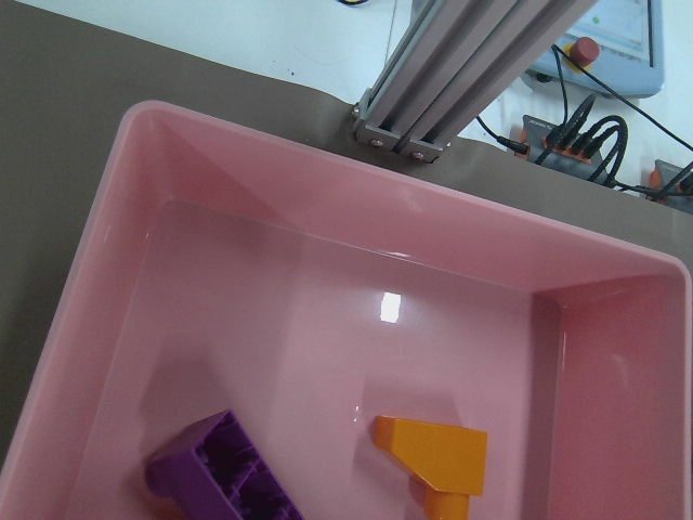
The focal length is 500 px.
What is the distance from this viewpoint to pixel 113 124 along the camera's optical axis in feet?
1.077

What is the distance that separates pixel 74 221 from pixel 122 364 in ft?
0.305

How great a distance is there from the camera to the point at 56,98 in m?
0.322

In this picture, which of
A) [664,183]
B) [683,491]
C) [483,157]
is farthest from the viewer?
[664,183]

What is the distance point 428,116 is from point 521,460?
24.6 cm

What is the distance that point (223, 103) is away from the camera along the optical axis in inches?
13.88

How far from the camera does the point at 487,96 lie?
0.302 meters

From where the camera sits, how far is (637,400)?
0.308m

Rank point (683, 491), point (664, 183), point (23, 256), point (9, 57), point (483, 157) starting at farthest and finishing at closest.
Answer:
point (664, 183) > point (483, 157) > point (9, 57) > point (23, 256) > point (683, 491)

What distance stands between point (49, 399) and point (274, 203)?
0.523ft

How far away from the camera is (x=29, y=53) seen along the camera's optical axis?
324 millimetres

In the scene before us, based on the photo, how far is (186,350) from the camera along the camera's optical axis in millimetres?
308

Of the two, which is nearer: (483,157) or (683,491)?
(683,491)

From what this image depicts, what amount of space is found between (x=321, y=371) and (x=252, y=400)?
47 mm

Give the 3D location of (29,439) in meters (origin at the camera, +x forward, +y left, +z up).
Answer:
(0.194, 0.123, -0.068)

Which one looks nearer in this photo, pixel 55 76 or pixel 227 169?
pixel 227 169

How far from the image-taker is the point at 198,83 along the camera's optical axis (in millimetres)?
351

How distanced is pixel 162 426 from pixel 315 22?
16.36 inches

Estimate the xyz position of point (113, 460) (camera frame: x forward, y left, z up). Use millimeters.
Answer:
(283, 132, -112)

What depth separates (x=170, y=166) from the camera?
0.932ft

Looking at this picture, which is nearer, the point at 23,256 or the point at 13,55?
the point at 23,256

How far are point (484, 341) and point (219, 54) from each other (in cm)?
35.7

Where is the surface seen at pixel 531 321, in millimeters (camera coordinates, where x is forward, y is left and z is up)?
(381, -139, -44)
